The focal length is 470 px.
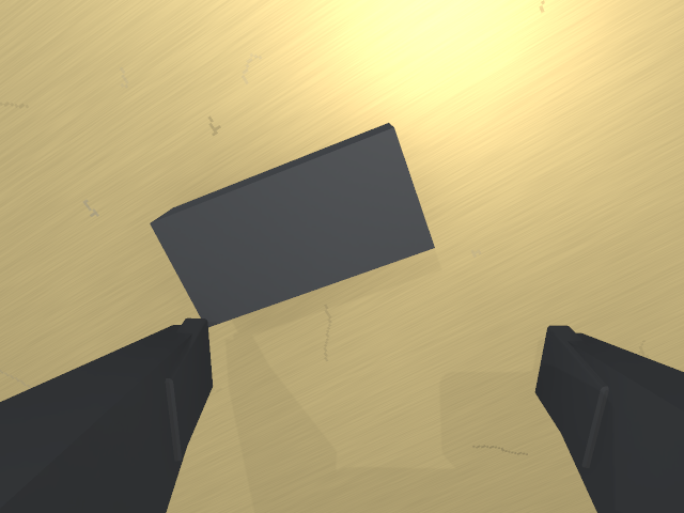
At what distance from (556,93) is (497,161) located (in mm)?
20

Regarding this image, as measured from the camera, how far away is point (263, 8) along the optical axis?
104mm

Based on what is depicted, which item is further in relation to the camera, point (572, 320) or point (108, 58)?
point (572, 320)

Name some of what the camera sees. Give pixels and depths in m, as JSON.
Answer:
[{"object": "block", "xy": [296, 227], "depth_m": 0.106}]

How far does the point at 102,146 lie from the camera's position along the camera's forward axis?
115 mm

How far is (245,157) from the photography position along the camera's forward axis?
0.115m

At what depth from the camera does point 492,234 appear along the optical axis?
0.396 feet

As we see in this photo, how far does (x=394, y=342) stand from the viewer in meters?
0.132

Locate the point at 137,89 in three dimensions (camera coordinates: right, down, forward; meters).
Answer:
(-0.048, -0.039, 0.110)

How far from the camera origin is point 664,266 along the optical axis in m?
0.123

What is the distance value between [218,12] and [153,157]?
0.122 ft

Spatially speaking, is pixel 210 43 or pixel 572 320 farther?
pixel 572 320

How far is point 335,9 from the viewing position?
0.104 metres

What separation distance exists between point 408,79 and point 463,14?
18 mm

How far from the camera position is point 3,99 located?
0.111m

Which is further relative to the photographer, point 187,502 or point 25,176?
point 187,502

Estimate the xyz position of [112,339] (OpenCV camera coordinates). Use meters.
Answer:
(-0.065, 0.023, 0.133)

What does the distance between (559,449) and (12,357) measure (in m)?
0.164
